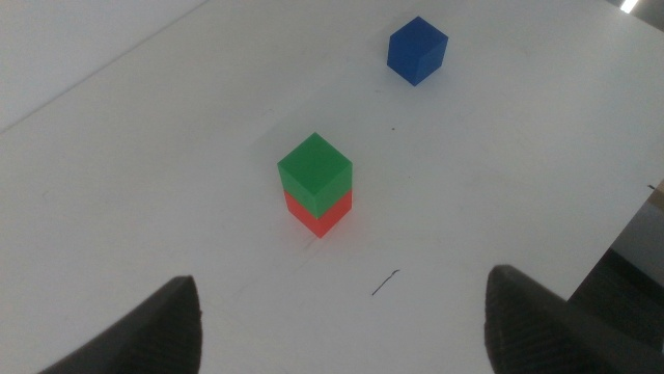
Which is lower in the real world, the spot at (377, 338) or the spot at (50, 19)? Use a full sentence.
The one that's lower is the spot at (377, 338).
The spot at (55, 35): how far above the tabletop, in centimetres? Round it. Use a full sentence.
The spot at (55, 35) is 10 cm above the tabletop.
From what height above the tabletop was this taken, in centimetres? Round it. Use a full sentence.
The lens's height over the tabletop is 47 cm.
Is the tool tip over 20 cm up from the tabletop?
yes
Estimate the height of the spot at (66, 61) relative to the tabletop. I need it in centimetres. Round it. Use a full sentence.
Measured up from the tabletop, the spot at (66, 61) is at 6 cm.
